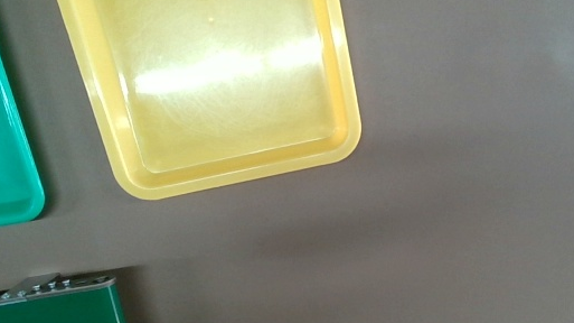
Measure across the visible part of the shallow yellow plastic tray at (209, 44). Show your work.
Actual size ≈ 26.3 cm
Opposite edges: (81, 71), (342, 25)
Size in the image = √((342 − 81)² + (71 − 25)²) = 265 px
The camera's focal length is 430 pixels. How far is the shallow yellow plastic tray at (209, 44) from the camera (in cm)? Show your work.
Depth = focal length × actual size / size in the image = 430 × 26.3 / 265 = 42.7 cm
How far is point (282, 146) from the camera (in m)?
0.488
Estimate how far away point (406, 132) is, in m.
0.501
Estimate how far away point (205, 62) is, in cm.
45.8
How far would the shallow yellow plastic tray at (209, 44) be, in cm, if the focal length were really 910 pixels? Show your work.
Depth = focal length × actual size / size in the image = 910 × 26.3 / 265 = 90.3 cm
